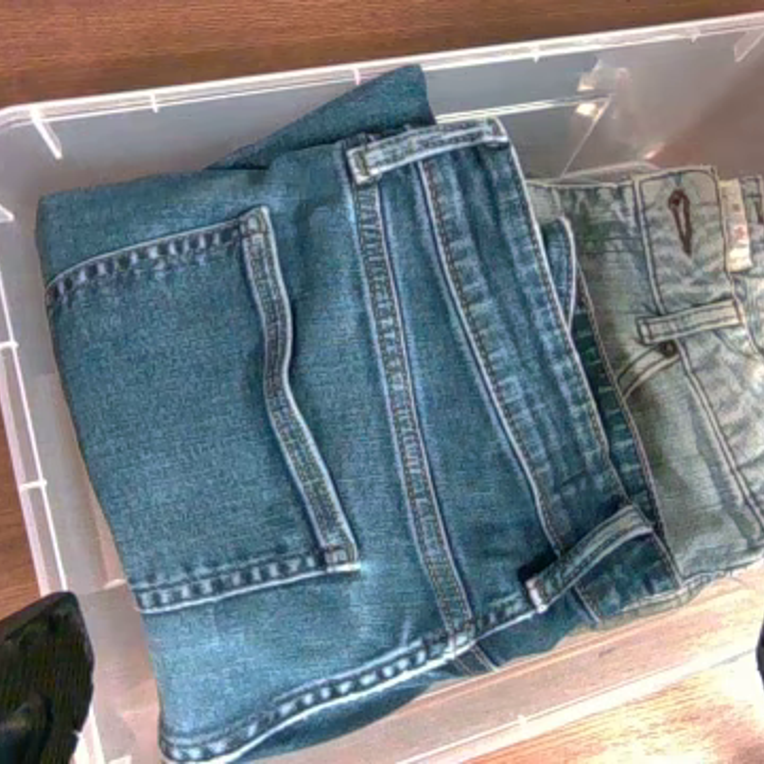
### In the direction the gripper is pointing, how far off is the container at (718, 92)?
13.1 in or so.

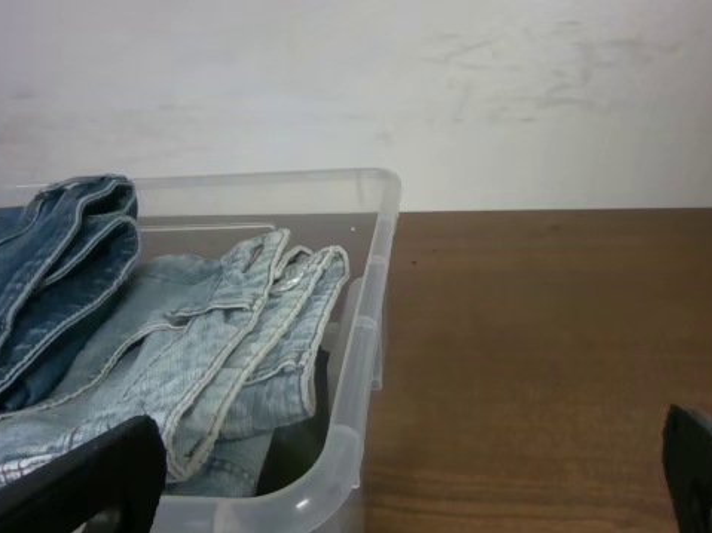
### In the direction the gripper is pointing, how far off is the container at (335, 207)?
11.1 in or so.

